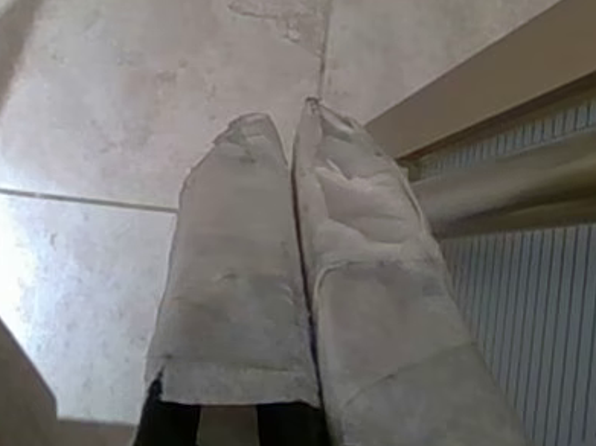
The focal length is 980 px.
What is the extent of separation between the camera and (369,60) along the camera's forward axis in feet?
2.58

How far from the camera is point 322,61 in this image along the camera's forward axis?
0.78 metres

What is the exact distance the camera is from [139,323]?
2.486 ft

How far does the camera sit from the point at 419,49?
2.601 feet

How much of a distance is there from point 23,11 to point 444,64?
33.4 centimetres

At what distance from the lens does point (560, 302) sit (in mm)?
430

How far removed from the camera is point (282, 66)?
0.77 meters

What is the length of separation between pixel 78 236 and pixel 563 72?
430mm

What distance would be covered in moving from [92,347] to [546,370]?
40.1 centimetres

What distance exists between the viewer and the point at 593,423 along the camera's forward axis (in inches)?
15.37

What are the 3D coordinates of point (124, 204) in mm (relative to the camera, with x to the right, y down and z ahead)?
(-135, -15, 748)

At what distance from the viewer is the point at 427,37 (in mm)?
794

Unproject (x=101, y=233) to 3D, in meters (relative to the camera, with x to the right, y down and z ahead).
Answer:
(-0.152, 0.007, 0.743)

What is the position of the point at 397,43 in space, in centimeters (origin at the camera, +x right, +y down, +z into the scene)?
(7.6, -14.4, 78.9)

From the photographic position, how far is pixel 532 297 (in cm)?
45.7
